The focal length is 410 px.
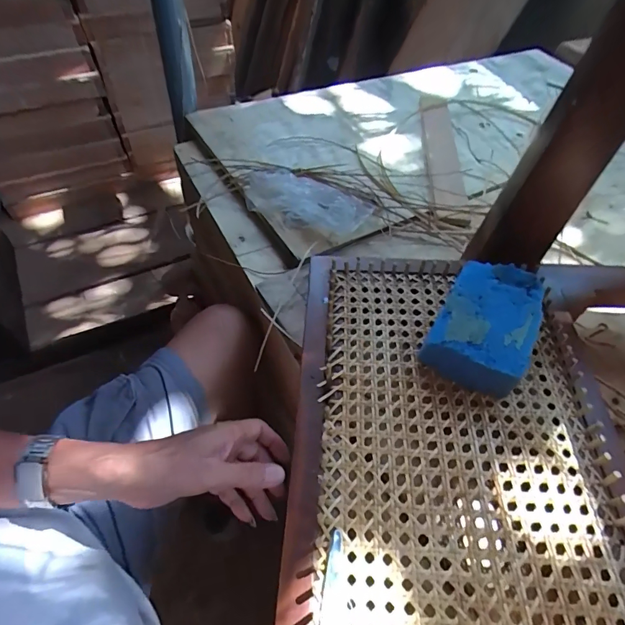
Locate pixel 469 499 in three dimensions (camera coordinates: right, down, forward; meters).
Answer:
(0.133, 0.158, 0.343)

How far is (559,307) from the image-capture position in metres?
0.46

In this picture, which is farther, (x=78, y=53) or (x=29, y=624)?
(x=78, y=53)

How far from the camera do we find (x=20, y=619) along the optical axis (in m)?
0.26

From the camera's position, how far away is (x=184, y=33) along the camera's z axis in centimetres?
63.9

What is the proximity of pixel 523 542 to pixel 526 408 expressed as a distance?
0.12 m

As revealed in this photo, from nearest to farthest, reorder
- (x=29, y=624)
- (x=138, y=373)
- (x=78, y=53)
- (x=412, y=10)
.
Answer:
(x=29, y=624) < (x=138, y=373) < (x=78, y=53) < (x=412, y=10)

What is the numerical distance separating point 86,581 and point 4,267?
41.79 inches

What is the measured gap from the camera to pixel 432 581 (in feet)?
1.01

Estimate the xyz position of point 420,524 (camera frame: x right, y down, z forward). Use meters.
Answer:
(0.088, 0.173, 0.332)

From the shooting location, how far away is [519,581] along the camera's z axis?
1.005 feet

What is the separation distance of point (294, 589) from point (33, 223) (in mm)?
1450

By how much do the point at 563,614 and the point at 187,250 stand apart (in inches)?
46.11

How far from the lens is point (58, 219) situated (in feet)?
4.42

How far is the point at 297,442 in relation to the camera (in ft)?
1.25

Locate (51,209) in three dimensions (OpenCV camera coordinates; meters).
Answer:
(-0.863, -0.343, 1.342)

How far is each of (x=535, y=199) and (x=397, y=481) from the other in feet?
1.09

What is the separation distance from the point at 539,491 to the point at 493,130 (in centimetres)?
77.4

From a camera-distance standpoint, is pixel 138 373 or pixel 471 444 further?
pixel 138 373

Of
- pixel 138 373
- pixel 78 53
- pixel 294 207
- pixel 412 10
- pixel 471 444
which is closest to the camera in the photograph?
pixel 471 444

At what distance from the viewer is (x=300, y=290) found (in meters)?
0.53

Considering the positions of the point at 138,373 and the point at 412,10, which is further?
the point at 412,10

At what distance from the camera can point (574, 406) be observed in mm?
390
